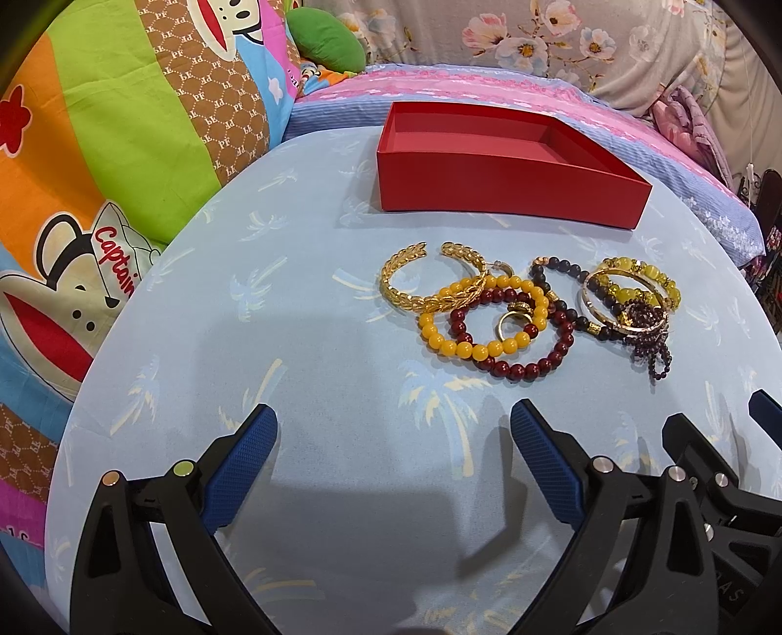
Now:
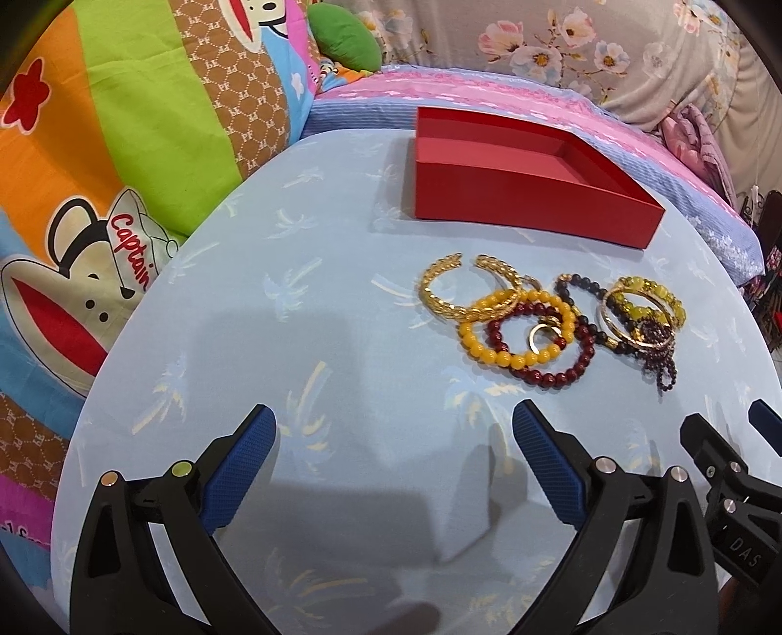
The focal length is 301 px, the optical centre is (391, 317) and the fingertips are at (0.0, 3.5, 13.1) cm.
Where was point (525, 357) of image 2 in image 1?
[488, 347]
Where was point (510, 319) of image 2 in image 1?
[476, 308]
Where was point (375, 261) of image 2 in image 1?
[339, 256]
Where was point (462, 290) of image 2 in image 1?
[427, 280]
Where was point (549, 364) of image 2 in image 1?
[519, 354]
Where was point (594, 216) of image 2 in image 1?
[576, 196]
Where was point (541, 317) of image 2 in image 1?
[511, 303]
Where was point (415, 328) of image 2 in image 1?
[373, 321]
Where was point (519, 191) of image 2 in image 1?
[493, 175]
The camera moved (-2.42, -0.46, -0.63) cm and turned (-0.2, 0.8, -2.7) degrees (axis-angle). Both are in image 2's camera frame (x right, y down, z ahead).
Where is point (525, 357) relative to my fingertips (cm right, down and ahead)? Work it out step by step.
Same point in image 1: (488, 347)
Lens distortion: too large to triangulate
Depth ≈ 13.7 cm
Right of the camera ≈ 6.6 cm
Down from the camera ≈ 2.0 cm
Offset = (right, down, depth) − fingertips = (6.6, 2.0, 13.7) − (0.0, 3.5, 13.1) = (6.6, -1.5, 0.6) cm
Would the fingertips close on that exact spot? no
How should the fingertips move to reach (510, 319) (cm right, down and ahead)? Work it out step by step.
Same point in image 1: (476, 308)
Lens distortion: too large to triangulate
Depth ≈ 16.5 cm
Right of the camera ≈ 6.9 cm
Down from the camera ≈ 0.1 cm
Offset = (right, down, depth) − fingertips = (6.9, 0.1, 16.5) − (0.0, 3.5, 13.1) = (6.9, -3.4, 3.4) cm
Would the fingertips close on that exact spot? no
